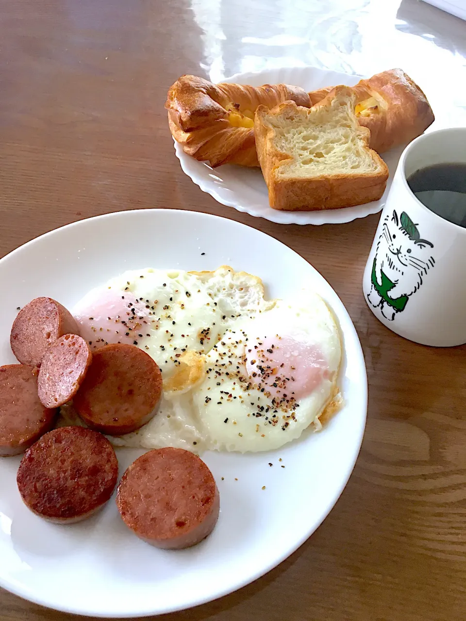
**Not the length, the width: how wide is the fried egg at 219,356? No need to be exact.**
about 10 centimeters

**gripper aperture needed for the browned sausage slice at 170,498? No need to be exact.**
about 5 centimeters

**Given the slice of bread at 317,155 and the browned sausage slice at 170,498, return the one farther from the camera.**
the slice of bread

**i wonder if the slice of bread at 317,155 is wider than 7 centimeters**
yes

**What's the distance to the fried egg at 219,356 from the camera position? No need to be exact.**
about 40 centimeters

**How long would the fried egg at 219,356 be if I held it up to a ruler? No need to be exact.**
about 16 centimeters

